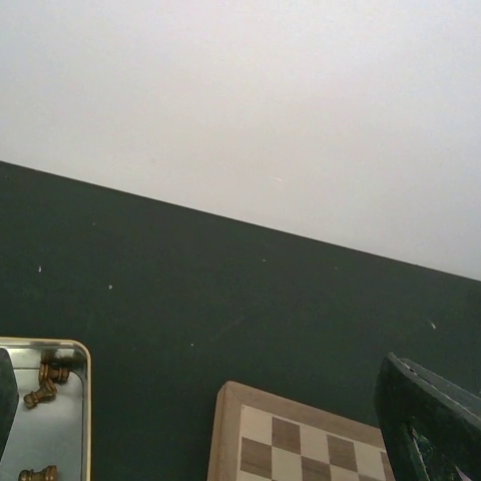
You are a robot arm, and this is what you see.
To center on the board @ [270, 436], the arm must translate right.
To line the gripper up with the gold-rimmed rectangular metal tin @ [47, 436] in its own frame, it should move 0.130 m to the left and 0.225 m down.
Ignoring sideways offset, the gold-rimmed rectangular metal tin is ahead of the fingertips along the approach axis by 0.158 m.
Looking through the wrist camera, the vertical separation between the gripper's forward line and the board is 0.260 m down.
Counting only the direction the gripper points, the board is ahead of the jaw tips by 0.189 m.
